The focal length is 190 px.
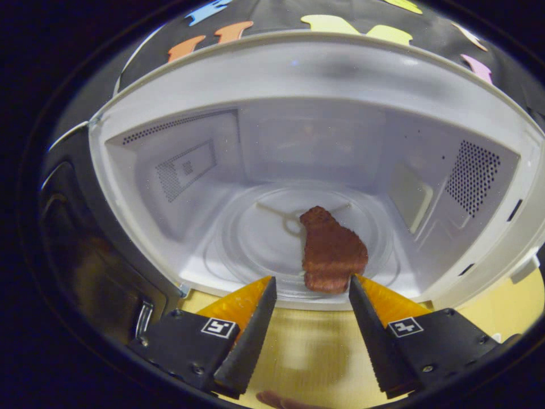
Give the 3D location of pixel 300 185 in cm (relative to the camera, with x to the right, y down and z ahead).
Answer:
(5.0, -3.9, 32.4)

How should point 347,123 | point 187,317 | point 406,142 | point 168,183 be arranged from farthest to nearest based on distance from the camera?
point 347,123 → point 406,142 → point 168,183 → point 187,317

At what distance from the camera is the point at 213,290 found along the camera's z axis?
6.45 inches

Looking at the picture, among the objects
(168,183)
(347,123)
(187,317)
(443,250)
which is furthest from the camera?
(347,123)

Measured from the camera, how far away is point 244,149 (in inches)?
13.13

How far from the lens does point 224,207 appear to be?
27.0cm

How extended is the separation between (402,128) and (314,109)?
14.7cm

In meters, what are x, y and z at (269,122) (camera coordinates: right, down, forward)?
(-0.010, -0.163, 0.294)

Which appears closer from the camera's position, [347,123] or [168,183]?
[168,183]

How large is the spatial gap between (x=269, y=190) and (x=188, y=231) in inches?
6.29

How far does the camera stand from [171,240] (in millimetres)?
162

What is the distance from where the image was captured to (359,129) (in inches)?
10.38

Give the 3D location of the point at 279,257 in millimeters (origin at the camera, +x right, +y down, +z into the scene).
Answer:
(6, 65, 191)

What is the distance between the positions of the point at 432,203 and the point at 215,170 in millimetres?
290

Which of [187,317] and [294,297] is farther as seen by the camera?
[294,297]

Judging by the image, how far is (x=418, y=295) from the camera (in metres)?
0.12

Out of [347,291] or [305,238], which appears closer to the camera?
[347,291]

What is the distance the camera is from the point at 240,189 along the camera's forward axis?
31.6 cm

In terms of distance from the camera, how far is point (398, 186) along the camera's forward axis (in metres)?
0.22

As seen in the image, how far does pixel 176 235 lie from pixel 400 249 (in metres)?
0.26

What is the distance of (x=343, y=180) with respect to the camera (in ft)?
1.09

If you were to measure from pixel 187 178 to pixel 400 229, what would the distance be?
0.28 metres

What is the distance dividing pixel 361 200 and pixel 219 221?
22.4cm
